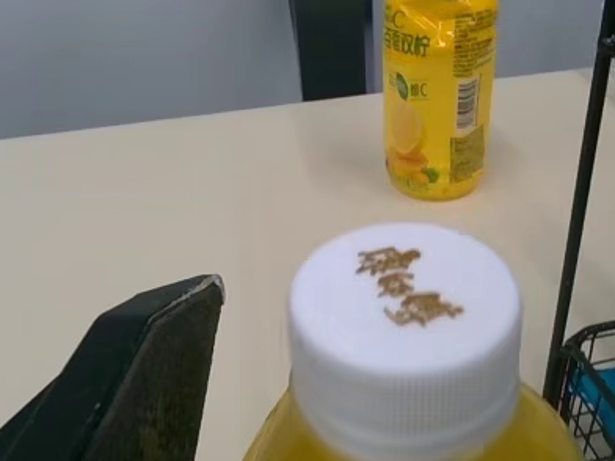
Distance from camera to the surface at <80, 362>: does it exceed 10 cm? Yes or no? no
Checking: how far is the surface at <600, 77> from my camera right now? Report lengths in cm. around 15.2 cm
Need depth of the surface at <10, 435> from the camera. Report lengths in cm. around 6.3 cm
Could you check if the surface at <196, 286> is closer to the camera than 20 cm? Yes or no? yes
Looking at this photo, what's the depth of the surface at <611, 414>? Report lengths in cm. around 17.2 cm
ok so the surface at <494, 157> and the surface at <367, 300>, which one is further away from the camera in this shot the surface at <494, 157>
